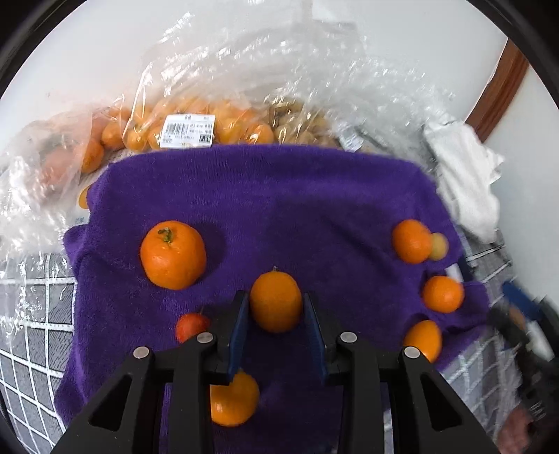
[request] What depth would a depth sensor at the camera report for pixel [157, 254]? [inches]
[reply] 4.2 inches
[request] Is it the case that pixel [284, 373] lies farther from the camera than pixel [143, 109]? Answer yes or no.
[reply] no
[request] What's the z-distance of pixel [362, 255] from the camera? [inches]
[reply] 6.7 inches
